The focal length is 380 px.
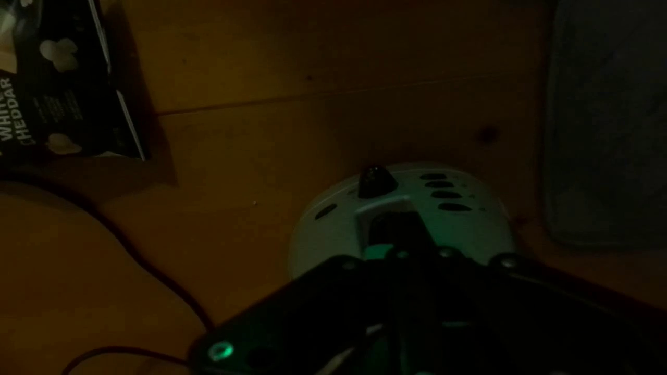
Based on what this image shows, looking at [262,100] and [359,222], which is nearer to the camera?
[359,222]

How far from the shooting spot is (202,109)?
0.926 feet

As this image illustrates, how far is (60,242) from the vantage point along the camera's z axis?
0.315 metres

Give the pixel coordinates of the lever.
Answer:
(380, 228)

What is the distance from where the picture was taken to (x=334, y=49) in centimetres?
26.9

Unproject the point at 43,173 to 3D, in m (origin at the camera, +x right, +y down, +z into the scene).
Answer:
(-0.227, -0.013, 0.298)

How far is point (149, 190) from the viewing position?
302 mm

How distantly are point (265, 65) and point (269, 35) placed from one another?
0.020m

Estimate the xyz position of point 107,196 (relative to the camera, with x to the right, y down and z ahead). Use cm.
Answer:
(-18.2, 0.5, 30.4)

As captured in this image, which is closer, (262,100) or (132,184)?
(262,100)

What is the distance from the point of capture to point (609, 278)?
0.320 metres

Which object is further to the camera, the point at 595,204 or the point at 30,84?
the point at 595,204

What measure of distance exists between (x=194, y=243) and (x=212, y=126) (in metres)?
0.099

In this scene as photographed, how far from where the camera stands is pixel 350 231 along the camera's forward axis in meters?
0.201

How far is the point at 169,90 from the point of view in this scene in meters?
0.278

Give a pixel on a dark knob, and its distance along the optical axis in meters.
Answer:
[375, 184], 0.223 meters

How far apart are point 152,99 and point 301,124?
11.0 cm

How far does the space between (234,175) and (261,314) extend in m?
0.215

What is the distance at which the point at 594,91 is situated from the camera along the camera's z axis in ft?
0.880
